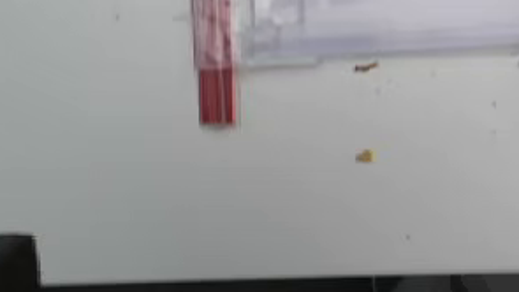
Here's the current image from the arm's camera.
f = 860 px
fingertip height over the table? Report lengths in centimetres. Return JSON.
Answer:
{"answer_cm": 13.7}
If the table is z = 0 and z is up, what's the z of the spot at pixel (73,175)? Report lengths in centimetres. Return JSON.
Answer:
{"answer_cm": 0.0}
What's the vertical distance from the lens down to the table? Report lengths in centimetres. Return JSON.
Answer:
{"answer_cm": 25.7}
